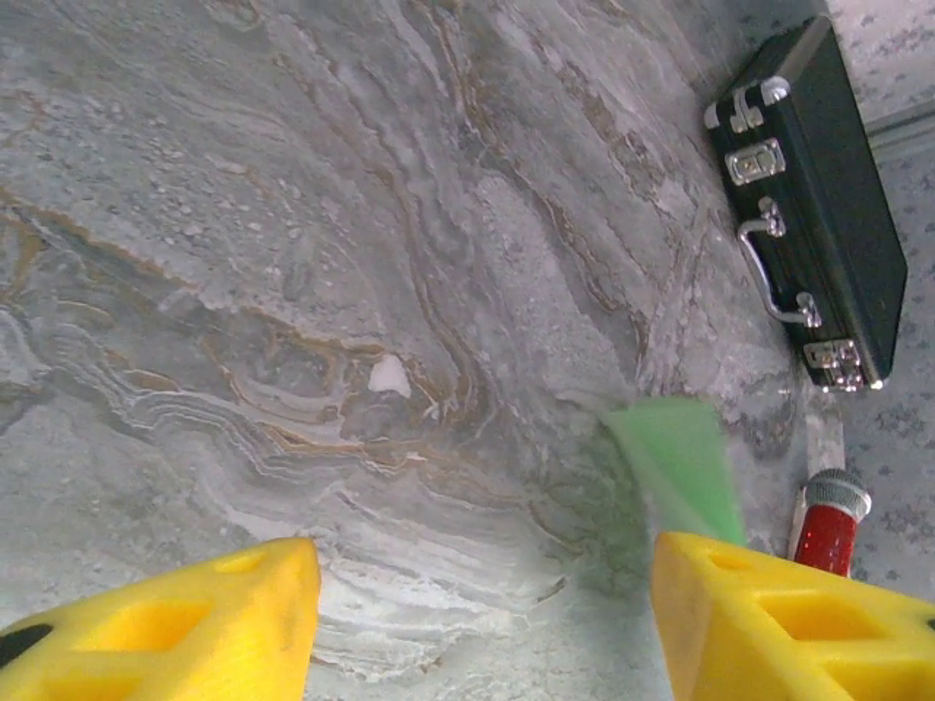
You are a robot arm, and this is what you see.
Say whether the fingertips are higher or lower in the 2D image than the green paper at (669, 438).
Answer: Lower
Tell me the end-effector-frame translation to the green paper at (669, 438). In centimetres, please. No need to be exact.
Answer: Right by 13cm, down by 15cm, forward by 25cm
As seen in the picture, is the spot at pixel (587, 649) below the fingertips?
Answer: Yes
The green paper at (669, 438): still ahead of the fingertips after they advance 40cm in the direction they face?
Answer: No
